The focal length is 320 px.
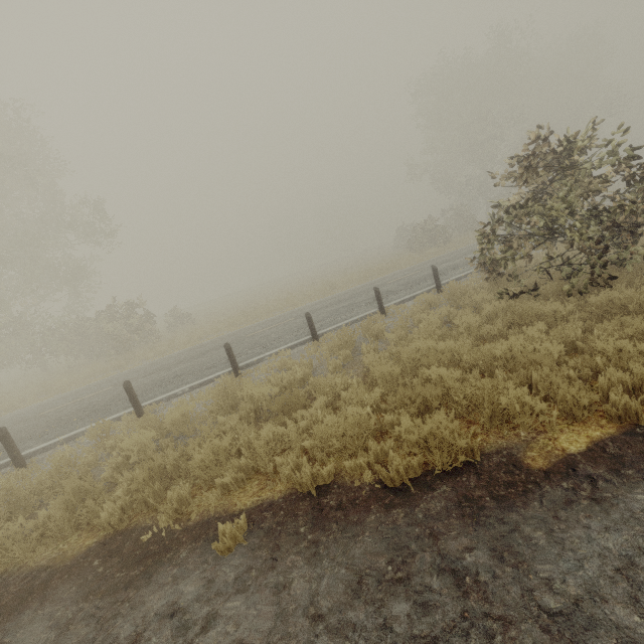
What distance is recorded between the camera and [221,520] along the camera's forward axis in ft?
13.7

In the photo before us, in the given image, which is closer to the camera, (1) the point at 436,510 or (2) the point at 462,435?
(1) the point at 436,510

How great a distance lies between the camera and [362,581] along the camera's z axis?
9.72ft

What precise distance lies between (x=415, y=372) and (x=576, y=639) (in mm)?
4299

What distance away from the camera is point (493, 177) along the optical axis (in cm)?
715

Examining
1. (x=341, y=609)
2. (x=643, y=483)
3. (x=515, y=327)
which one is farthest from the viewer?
(x=515, y=327)

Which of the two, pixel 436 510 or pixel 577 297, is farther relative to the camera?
pixel 577 297

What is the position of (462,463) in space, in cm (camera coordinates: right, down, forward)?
(159, 160, 365)

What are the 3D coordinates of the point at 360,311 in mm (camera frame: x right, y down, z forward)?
(1448, -395, 12031)

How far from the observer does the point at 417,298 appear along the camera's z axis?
980cm

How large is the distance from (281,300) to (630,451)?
21.2m

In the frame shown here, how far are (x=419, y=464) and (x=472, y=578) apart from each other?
4.11 feet

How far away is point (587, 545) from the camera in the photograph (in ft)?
8.87

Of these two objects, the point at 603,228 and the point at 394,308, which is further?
the point at 394,308

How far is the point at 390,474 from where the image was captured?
12.5ft

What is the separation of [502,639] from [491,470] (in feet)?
5.33

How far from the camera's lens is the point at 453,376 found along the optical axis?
16.5ft

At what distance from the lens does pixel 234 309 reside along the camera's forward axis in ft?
92.2

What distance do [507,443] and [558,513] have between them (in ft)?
3.35

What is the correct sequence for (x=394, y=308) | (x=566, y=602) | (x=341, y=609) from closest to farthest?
1. (x=566, y=602)
2. (x=341, y=609)
3. (x=394, y=308)

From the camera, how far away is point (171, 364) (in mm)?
12445

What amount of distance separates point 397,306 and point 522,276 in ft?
12.5

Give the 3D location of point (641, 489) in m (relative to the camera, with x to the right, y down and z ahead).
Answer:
(2.97, 1.56, 2.99)
